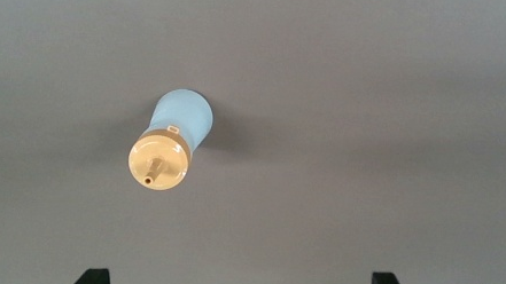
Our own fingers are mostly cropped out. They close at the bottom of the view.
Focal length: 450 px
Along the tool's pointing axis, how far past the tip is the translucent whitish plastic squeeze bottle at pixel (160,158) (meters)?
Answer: 0.233
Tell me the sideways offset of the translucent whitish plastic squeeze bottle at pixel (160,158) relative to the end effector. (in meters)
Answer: left: 0.088
